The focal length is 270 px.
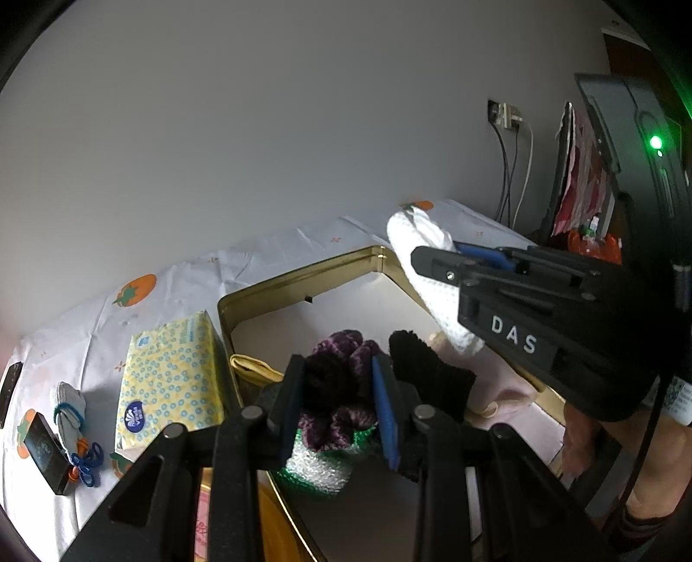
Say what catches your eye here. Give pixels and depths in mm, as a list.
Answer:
- pink cloth [502,381]: 174 mm
- open gold tin [299,279]: 285 mm
- yellow tissue pack [173,372]: 168 mm
- purple knitted scrunchie [342,368]: 119 mm

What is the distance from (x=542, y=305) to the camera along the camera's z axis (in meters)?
0.073

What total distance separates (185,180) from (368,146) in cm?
35.4

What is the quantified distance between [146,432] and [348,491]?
0.145 meters

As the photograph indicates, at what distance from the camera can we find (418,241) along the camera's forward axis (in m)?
0.162

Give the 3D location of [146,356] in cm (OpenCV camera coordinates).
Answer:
(-16.6, 5.3, 18.1)

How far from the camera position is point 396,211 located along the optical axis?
548mm

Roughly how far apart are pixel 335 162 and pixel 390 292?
30.8 cm

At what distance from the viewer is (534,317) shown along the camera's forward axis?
0.215 feet

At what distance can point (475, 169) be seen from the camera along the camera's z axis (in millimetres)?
618

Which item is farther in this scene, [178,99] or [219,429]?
[178,99]

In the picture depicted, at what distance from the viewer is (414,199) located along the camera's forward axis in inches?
23.29

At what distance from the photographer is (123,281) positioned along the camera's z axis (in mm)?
390

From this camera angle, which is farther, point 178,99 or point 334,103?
point 334,103

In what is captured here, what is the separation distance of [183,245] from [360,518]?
0.481 m

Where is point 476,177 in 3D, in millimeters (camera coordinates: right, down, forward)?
(403, -343, 639)

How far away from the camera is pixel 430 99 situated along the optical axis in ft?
1.490

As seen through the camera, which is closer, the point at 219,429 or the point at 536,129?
the point at 219,429
